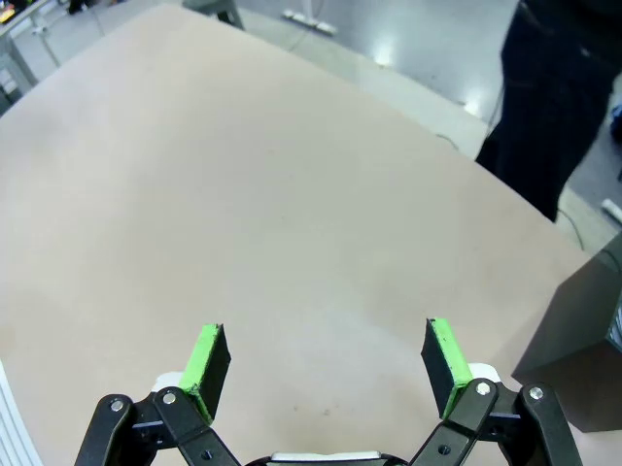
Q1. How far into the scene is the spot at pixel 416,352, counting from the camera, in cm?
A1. 29.0

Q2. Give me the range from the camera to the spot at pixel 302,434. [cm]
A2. 26.5

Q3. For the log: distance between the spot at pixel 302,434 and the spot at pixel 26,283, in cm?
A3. 39.1

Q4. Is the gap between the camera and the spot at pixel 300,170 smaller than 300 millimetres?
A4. No.

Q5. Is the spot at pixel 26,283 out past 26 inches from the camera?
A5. No.

